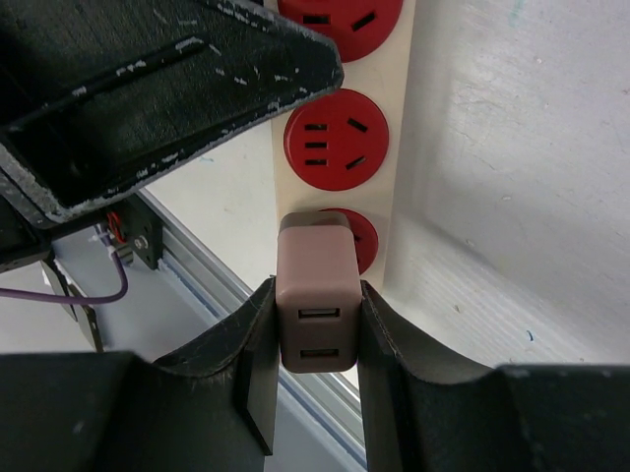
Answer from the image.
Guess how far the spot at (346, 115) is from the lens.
The camera is 13.2 cm from the spot at (346, 115).

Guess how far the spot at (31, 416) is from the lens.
The camera is 3.1 cm from the spot at (31, 416).

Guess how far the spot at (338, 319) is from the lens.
The camera is 10.2 cm from the spot at (338, 319).

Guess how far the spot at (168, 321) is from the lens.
The camera is 44.2 cm from the spot at (168, 321).

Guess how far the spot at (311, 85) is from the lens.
The camera is 10.8 cm from the spot at (311, 85).

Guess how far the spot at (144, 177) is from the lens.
The camera is 10.4 cm from the spot at (144, 177).

